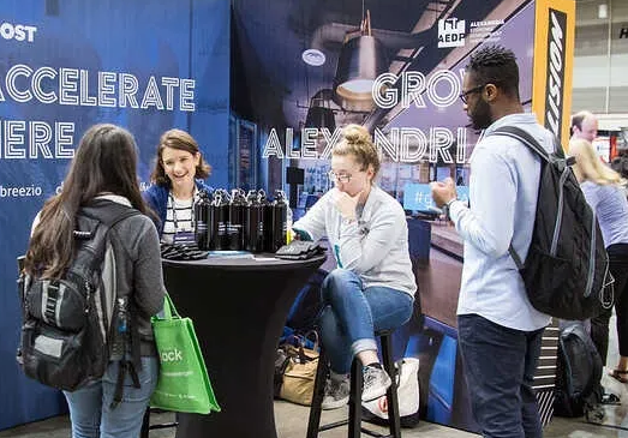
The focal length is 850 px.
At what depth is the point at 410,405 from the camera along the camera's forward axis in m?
3.98

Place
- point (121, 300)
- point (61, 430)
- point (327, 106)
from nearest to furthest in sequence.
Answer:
point (121, 300) < point (61, 430) < point (327, 106)

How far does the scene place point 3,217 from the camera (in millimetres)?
3733

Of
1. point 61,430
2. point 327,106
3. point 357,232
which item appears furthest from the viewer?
point 327,106

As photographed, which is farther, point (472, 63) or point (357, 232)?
point (357, 232)

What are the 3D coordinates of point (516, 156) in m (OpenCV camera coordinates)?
(0.56, -0.17, 2.39)

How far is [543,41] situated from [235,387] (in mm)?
2092

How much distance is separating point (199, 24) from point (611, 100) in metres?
11.0

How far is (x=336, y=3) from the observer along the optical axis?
14.6 feet

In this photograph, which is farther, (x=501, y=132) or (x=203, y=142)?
(x=203, y=142)

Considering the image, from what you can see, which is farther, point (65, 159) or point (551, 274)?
point (65, 159)

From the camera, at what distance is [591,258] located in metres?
2.43

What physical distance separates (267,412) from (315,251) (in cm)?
57

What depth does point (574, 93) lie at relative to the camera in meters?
14.6

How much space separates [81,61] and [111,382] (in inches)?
82.9

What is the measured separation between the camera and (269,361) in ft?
9.31

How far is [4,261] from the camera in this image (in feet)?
12.3

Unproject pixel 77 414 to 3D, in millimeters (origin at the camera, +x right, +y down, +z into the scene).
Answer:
(-693, 573, 2435)

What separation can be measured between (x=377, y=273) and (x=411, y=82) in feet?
4.35

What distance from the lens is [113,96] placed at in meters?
4.19

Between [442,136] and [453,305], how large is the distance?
0.81 m

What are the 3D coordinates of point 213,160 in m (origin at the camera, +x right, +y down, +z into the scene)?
(-0.58, -0.34, 4.85)

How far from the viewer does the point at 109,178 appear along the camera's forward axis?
2.37 m
